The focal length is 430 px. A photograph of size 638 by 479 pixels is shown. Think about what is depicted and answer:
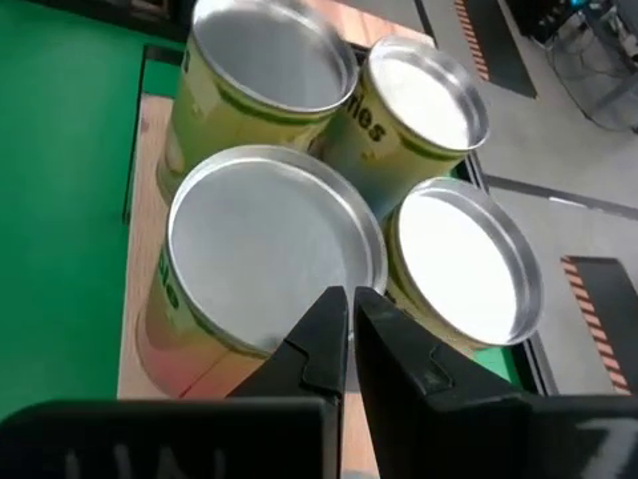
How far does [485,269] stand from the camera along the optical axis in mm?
167

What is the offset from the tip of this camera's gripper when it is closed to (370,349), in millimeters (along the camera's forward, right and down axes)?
(-25, 0, 3)

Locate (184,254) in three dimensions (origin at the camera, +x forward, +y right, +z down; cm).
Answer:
(11.7, -3.6, 0.4)

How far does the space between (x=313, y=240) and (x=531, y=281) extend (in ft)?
0.31

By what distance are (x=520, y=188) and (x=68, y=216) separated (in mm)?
2165

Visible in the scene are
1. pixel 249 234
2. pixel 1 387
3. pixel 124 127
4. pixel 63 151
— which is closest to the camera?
pixel 249 234

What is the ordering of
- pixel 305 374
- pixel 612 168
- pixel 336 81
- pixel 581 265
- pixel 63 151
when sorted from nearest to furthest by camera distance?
pixel 305 374 < pixel 336 81 < pixel 63 151 < pixel 581 265 < pixel 612 168

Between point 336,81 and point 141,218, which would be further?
point 141,218

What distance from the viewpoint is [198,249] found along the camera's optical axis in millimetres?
119

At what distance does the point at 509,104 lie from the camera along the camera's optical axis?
2.49 m

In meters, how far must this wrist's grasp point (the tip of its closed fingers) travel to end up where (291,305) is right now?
0.02

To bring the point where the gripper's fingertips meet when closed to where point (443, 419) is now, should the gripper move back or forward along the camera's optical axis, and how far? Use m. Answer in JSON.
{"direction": "back", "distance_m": 0.058}

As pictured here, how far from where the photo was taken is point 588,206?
232.2 cm

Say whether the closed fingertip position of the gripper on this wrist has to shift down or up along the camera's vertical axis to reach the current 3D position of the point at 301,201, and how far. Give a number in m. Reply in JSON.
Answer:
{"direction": "up", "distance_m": 0.030}

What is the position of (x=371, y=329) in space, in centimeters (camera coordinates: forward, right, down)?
(8.2, 1.0, 1.7)

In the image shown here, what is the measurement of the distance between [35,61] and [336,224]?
1.302 feet

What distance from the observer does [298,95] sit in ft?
0.53

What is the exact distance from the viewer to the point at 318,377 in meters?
0.06

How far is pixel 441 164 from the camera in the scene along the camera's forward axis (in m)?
0.20

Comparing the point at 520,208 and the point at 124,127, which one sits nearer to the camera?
the point at 124,127

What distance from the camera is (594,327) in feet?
6.10

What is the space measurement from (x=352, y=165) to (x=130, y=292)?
11.8cm

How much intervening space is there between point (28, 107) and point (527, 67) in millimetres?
3098

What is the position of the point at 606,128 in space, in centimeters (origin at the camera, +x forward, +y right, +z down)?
(288.7, 194.0, -74.8)

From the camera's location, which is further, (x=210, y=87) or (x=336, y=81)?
(x=336, y=81)

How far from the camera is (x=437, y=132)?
0.19 metres

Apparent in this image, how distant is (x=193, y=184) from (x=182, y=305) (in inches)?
1.37
